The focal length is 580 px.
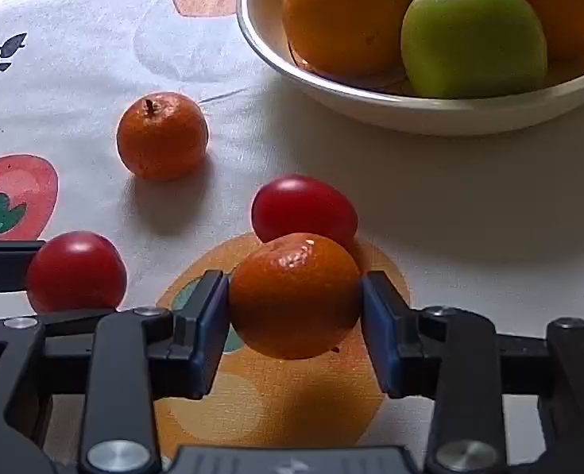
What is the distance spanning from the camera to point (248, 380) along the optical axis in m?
0.19

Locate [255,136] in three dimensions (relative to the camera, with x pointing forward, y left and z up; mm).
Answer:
(254, 16, 43)

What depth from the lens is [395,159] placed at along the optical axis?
23.2cm

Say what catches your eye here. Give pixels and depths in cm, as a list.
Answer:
- bowl (466, 114): 19.4 cm
- tangerine (296, 294): 13.7 cm

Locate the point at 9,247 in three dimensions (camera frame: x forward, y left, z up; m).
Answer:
(0.177, 0.091, -0.006)

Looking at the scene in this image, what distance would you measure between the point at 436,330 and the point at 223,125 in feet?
0.59

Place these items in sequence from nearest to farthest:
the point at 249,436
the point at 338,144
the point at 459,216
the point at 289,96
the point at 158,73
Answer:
the point at 249,436
the point at 459,216
the point at 338,144
the point at 289,96
the point at 158,73

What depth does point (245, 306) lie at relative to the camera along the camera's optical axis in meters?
0.14

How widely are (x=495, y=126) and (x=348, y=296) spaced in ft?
0.34

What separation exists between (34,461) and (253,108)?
22.6 centimetres

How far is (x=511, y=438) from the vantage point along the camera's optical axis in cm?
15.2

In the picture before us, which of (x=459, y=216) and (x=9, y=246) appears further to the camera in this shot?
(x=459, y=216)

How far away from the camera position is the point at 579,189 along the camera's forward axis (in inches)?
8.03

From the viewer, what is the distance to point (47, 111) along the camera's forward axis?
0.30 metres

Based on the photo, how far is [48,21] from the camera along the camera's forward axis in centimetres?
36.8

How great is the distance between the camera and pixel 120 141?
237 mm

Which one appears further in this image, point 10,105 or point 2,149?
point 10,105

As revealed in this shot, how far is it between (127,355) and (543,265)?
151 millimetres
